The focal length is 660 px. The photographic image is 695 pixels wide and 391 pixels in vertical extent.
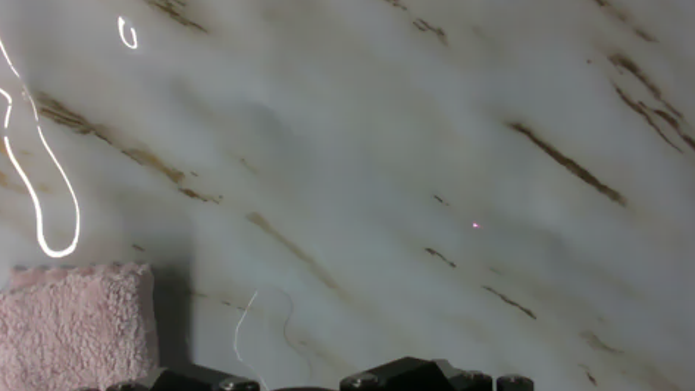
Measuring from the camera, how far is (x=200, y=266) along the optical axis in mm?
419

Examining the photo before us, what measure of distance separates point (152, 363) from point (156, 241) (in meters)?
0.075

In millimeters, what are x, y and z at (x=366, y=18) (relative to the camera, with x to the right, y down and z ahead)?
(12, -113, 423)

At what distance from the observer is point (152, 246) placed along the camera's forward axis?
41.6 centimetres

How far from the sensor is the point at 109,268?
1.292 feet

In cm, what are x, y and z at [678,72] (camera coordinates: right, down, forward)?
(21.1, -7.9, 43.7)

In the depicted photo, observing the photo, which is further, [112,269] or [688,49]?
[688,49]

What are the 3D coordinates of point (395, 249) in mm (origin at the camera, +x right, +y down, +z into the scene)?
(31, 34, 427)

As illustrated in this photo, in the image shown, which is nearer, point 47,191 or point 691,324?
point 47,191

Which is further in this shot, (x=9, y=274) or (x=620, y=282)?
(x=620, y=282)

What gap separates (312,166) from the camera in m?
0.422

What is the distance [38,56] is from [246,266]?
0.186 meters

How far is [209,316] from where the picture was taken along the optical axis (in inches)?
16.53

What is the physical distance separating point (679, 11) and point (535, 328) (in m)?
0.223

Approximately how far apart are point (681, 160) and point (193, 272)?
0.319 meters

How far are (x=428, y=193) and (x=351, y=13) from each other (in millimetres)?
124

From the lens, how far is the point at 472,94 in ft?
1.406

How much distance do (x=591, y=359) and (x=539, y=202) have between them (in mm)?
105

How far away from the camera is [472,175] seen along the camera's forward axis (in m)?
0.429

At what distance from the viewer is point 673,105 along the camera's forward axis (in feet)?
1.435

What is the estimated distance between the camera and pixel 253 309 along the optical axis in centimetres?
42.2
